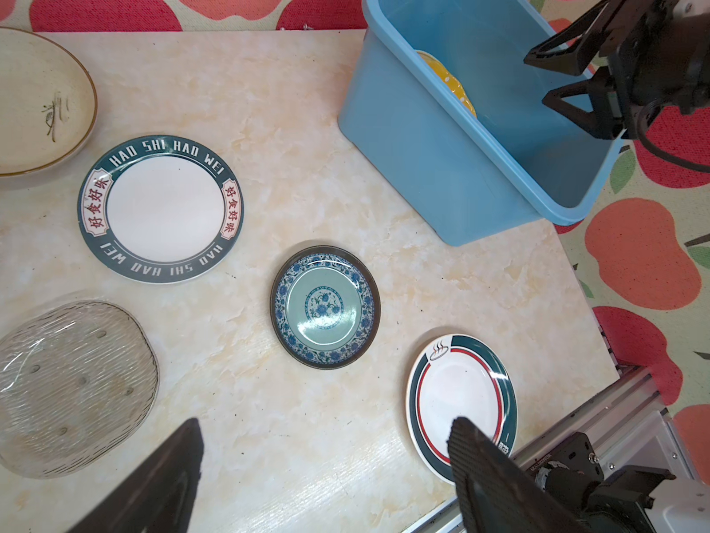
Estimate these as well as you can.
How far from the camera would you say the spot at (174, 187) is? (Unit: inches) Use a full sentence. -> From the viewpoint of this photo, the spot at (174, 187) is 14.3 in away.
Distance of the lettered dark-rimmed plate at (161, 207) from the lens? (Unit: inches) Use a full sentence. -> Measured from the camera, the lettered dark-rimmed plate at (161, 207) is 13.9 in away.
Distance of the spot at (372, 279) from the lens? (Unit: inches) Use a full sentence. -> As far as I can tell, the spot at (372, 279) is 16.6 in from the camera.
